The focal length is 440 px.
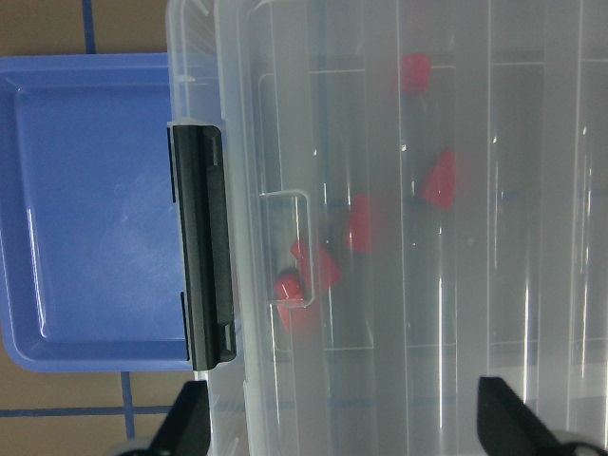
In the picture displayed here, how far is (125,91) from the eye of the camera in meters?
0.461

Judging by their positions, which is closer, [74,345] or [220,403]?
[220,403]

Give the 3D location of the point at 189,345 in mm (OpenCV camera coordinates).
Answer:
(-83, 82, 315)

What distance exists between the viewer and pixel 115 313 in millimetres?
496

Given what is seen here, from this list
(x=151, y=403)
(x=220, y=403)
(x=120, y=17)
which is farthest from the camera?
(x=151, y=403)

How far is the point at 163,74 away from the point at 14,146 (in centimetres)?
18.0

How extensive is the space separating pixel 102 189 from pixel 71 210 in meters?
0.041

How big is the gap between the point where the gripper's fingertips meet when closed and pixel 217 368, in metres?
0.194

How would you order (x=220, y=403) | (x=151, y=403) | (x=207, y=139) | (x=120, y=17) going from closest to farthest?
(x=207, y=139) → (x=220, y=403) → (x=120, y=17) → (x=151, y=403)

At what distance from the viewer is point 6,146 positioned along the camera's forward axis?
45.5 cm

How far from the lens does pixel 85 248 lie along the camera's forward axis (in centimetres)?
48.5

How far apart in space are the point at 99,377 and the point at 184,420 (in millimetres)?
455

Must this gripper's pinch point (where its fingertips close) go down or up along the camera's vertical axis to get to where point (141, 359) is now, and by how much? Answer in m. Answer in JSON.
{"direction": "down", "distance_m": 0.085}

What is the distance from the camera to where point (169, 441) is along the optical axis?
0.363 ft

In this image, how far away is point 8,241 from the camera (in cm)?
46.2

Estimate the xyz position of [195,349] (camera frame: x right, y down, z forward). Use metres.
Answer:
(-0.079, 0.085, 0.313)

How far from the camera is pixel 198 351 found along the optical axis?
0.313 m

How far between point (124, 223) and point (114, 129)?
0.101 m

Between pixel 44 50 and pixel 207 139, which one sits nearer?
pixel 207 139

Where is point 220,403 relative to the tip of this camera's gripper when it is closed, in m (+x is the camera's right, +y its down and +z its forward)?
(-0.078, 0.076, 0.180)

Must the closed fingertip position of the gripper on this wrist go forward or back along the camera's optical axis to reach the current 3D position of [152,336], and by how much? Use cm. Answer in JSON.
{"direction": "forward", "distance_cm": 34.0}

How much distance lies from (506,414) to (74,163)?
0.479 m

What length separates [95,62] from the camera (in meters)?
0.434

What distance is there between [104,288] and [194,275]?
0.236 metres

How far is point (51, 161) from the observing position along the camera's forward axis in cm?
47.1

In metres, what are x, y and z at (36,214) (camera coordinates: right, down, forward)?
(-0.294, -0.017, 0.480)

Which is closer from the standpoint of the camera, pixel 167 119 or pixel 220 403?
pixel 220 403
